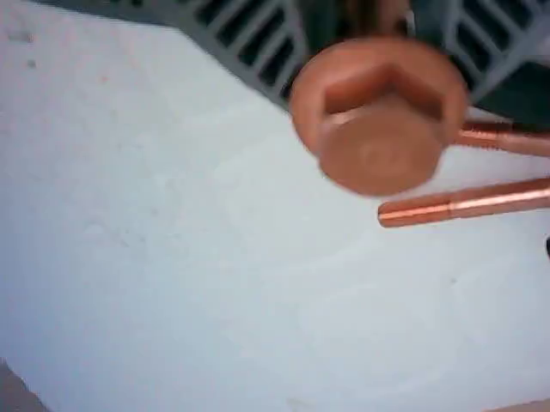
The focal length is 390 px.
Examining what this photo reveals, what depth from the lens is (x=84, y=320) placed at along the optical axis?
0.696ft

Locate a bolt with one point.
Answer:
(378, 119)
